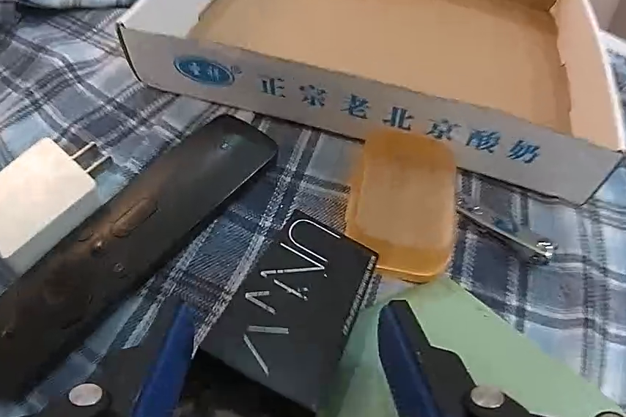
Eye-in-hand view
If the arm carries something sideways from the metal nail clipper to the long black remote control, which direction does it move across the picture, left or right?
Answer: left
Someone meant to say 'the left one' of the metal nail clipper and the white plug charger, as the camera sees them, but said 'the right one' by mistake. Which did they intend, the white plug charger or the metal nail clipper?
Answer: the white plug charger
